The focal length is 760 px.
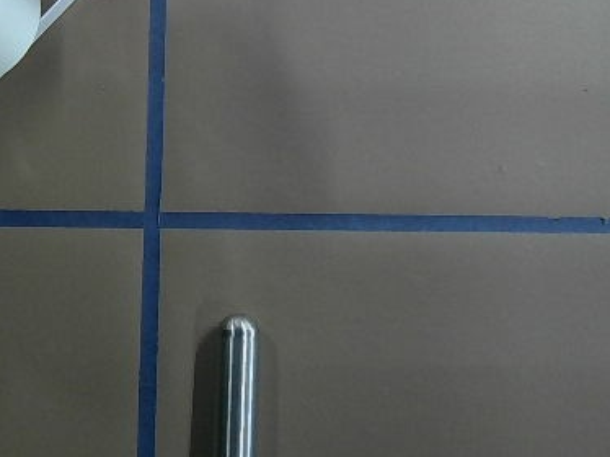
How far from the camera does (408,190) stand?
45.0cm

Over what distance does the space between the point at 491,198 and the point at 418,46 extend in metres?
0.100

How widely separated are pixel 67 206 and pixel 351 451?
0.213 meters

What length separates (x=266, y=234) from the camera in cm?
44.0

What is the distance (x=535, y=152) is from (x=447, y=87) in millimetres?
65

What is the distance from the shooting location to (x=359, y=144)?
1.474ft

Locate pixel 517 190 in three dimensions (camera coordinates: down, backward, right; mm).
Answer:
(-23, -457, 125)

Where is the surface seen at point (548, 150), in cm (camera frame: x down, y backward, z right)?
(-4.6, -46.0, 14.4)

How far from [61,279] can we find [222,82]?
0.485 feet

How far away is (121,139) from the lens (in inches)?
17.13

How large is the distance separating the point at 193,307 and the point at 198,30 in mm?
164

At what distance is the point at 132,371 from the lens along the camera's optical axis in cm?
42.8

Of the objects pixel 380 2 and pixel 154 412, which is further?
pixel 380 2

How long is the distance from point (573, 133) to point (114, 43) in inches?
10.95

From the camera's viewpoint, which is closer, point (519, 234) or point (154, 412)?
point (154, 412)

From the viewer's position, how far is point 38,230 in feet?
1.401

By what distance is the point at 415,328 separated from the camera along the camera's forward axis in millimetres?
446

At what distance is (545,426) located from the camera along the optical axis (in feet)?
1.477

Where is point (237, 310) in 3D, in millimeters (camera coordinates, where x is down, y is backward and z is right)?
(47, -436, -39)

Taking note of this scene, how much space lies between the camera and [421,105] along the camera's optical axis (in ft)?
1.490
